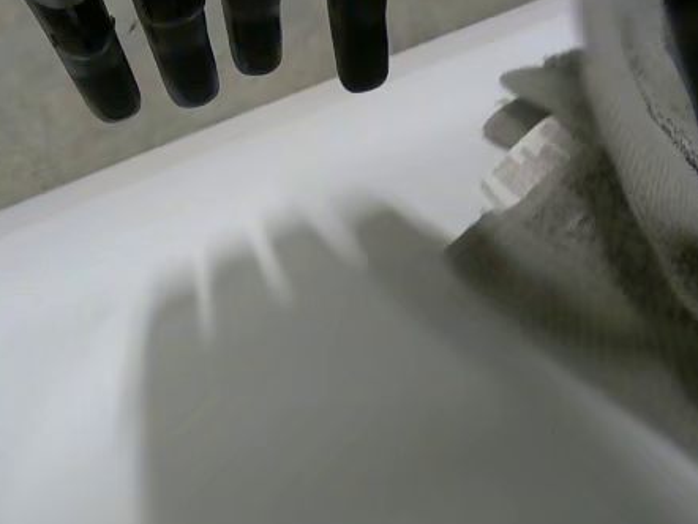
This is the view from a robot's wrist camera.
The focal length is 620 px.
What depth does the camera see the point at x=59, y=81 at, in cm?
53.2 cm
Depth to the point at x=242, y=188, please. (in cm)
31.4 cm
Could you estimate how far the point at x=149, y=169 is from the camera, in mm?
468 mm
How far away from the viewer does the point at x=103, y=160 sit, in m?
0.560 m
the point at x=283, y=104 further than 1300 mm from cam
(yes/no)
no
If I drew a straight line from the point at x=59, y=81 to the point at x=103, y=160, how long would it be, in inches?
2.9 in
